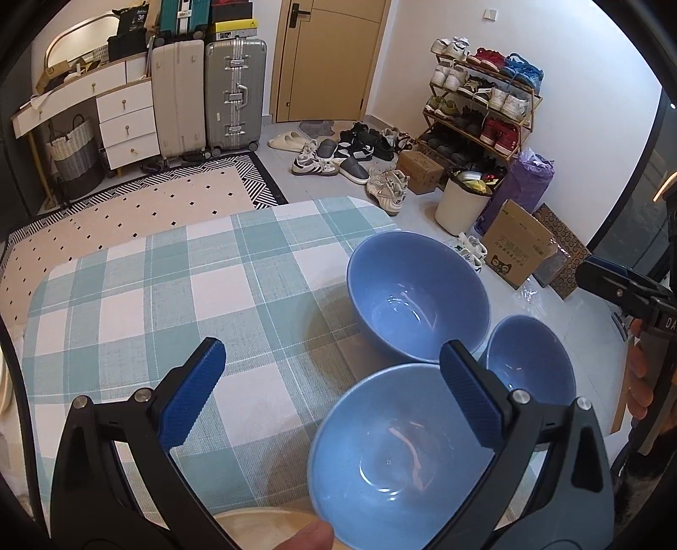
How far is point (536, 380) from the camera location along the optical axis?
0.938 ft

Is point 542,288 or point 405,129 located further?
point 405,129

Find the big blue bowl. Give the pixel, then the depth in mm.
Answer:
[417,296], 391 mm

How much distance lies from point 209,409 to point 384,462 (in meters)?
0.23

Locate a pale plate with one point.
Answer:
(258, 527)

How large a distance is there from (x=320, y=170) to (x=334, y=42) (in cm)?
156.1

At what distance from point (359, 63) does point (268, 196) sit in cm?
196.9

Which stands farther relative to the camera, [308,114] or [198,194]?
[308,114]

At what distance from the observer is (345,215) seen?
544mm

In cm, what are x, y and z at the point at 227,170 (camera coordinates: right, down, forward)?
(-73.9, -66.8, 164.4)

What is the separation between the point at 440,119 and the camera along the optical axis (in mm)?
1647

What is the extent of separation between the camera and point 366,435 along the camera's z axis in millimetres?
235

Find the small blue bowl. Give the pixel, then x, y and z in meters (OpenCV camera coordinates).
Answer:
[533,360], at (0.316, 0.148, 0.296)

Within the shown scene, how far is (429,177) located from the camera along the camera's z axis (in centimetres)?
168.2

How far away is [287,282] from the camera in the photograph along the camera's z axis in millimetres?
408

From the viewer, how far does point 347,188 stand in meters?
1.66

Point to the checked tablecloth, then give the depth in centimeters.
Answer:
(169, 279), 36.9 centimeters

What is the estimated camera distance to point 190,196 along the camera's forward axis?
1416 millimetres

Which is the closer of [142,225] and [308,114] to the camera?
[142,225]

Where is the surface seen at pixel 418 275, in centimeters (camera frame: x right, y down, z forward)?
(13.4, 1.5, 38.8)

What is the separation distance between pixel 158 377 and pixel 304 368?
20.2 cm
